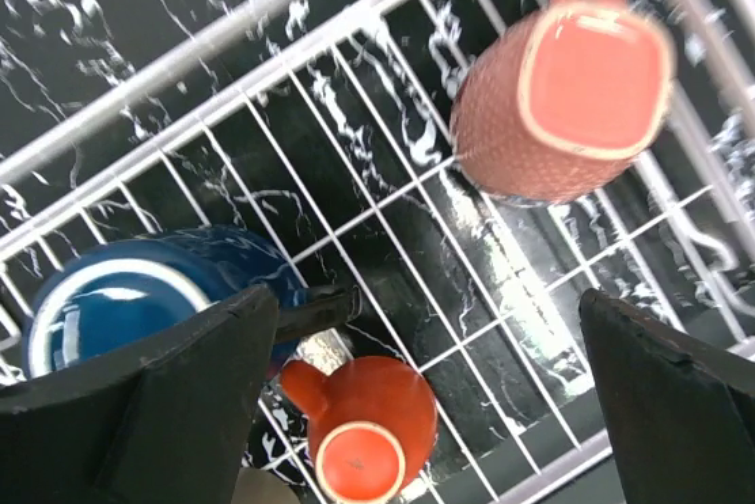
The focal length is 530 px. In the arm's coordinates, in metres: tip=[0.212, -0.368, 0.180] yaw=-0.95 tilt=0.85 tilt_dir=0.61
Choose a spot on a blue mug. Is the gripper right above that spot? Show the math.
Blue mug: at (128, 290)
Where the gripper would land: (427, 259)
Offset right in the image ≈ -0.108 m
Offset up in the image ≈ -0.004 m
Image right, in the arm's axes = (cos(yaw), sin(yaw)) = (cos(-0.95), sin(-0.95)) = (0.582, -0.813)
Image up, in the arm's axes = (-sin(yaw), cos(yaw)) = (0.813, 0.582)
Move = offset right · image right + offset up · image up = -0.108 · (0.582, -0.813) + (-0.004) · (0.813, 0.582) = (-0.066, 0.085) m
Goal = tip + move = (0.212, -0.368) + (-0.066, 0.085) = (0.146, -0.283) m
Distance to move = √((-0.066)² + 0.085²) = 0.108 m
Lined up (within 0.02 m)? 0.108 ≥ 0.02, so no
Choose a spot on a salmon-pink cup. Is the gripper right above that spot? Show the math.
Salmon-pink cup: at (372, 412)
Where the gripper would land: (427, 259)
Offset right in the image ≈ -0.023 m
Offset up in the image ≈ -0.060 m
Image right, in the arm's axes = (cos(yaw), sin(yaw)) = (cos(-0.95), sin(-0.95)) = (0.582, -0.813)
Image up, in the arm's axes = (-sin(yaw), cos(yaw)) = (0.813, 0.582)
Move = offset right · image right + offset up · image up = -0.023 · (0.582, -0.813) + (-0.060) · (0.813, 0.582) = (-0.062, -0.016) m
Goal = tip + move = (0.212, -0.368) + (-0.062, -0.016) = (0.150, -0.384) m
Distance to move = √((-0.062)² + (-0.016)²) = 0.064 m
Lined up (within 0.02 m)? 0.064 ≥ 0.02, so no
